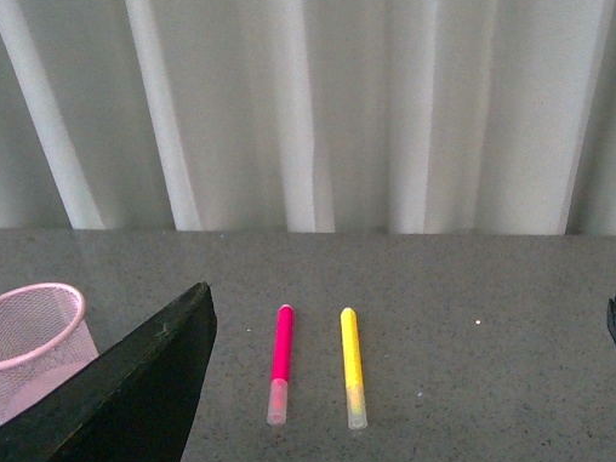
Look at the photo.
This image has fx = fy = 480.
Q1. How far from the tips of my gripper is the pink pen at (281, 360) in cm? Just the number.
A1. 38.4

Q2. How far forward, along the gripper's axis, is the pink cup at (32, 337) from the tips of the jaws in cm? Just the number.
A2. 19.7

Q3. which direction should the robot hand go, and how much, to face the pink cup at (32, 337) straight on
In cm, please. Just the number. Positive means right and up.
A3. -27.6, -22.4

